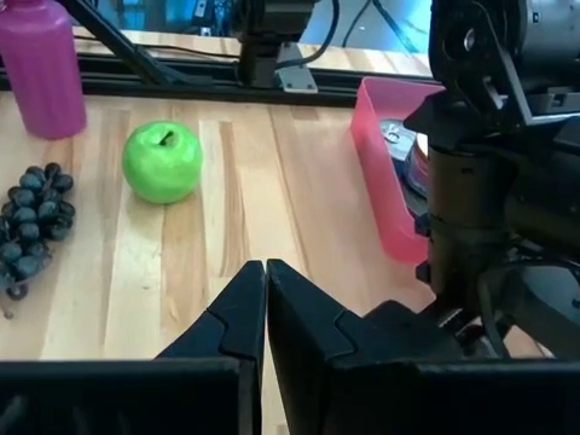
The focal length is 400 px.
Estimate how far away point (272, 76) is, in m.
0.53
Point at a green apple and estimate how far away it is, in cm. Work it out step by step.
Location: (162, 160)
Edge pixels: (162, 121), (162, 204)
Size in pixels = 204 − 121 = 83 px
True size ≈ 8.2 cm
Depth = focal length × true size / size in pixels = 400 × 8.2 / 83 = 39.5 cm
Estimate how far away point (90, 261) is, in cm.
35.9
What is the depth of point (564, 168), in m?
0.17
